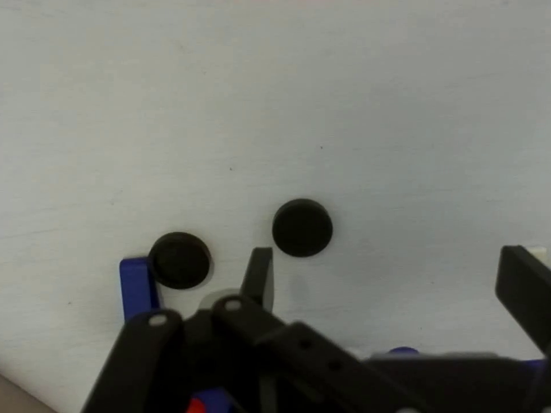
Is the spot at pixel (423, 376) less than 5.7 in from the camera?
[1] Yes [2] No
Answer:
1
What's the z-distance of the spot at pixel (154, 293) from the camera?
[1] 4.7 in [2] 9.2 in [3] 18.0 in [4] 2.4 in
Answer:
2
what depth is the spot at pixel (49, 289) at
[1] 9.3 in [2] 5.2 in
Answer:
1
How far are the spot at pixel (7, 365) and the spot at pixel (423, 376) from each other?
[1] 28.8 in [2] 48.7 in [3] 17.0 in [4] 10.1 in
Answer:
4
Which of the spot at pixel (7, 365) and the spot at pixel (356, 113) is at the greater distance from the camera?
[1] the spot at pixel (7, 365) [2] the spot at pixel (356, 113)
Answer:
1
